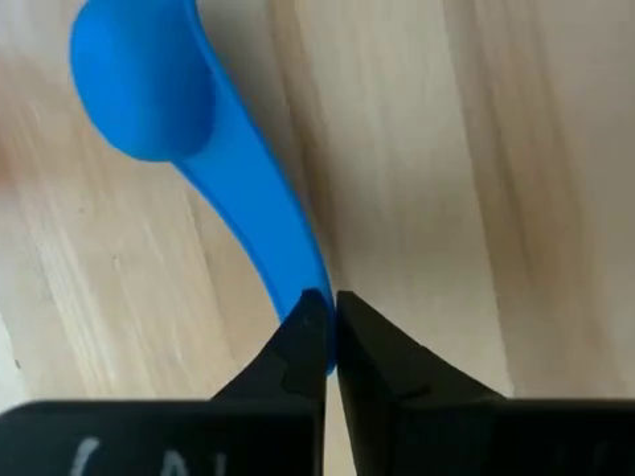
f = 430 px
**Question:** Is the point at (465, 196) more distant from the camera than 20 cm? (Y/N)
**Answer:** N.

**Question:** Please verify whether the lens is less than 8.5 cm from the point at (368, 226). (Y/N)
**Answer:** N.

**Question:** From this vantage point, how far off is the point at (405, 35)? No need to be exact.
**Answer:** Approximately 11 cm.

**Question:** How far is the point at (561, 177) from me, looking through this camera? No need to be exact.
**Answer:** Approximately 10 cm.

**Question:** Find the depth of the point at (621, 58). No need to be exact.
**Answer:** Approximately 10 cm.

